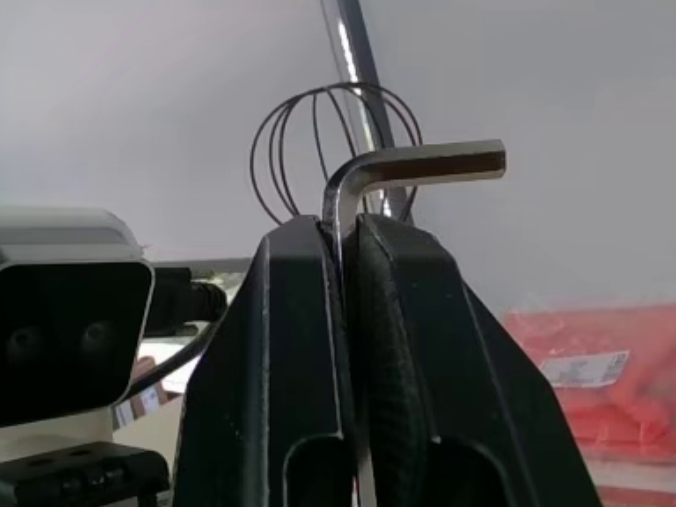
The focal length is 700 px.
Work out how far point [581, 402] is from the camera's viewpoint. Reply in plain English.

The z-distance from the camera to point [581, 402] is 433 mm.

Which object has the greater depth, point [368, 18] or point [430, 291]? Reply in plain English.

Ranking point [368, 18] and point [430, 291] by depth, the farther comes out as point [368, 18].

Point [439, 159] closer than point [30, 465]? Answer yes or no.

yes

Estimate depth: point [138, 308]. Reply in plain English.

Seen from the camera, point [138, 308] lies at a depth of 159 mm.

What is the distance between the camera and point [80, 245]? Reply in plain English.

As far as I can tell, point [80, 245] is 146 mm from the camera.

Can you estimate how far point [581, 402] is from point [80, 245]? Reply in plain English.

A straight line from point [80, 245] to point [581, 402] would be 358 mm long.

